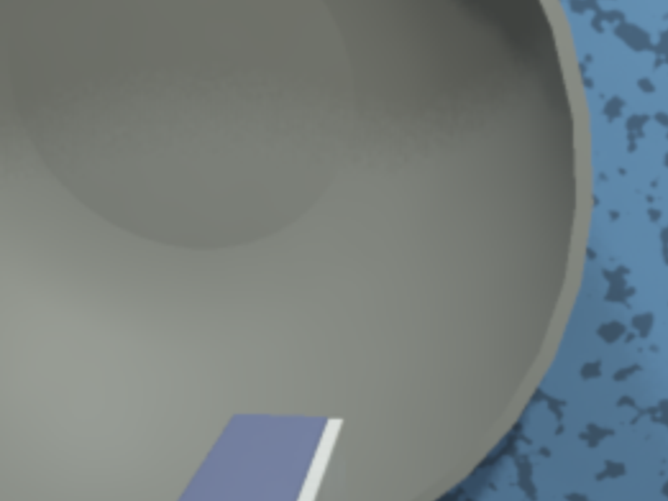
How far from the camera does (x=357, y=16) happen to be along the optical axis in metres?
0.262

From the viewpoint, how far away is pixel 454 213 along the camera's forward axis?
26.1 centimetres

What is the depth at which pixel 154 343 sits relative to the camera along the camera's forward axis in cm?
29.9

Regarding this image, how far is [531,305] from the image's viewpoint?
0.774 feet

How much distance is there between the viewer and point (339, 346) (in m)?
0.282

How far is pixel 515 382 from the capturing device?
0.235 meters

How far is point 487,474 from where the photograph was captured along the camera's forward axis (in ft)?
1.011

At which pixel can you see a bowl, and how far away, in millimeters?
(111, 83), 283 millimeters

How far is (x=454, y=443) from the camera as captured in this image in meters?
0.248
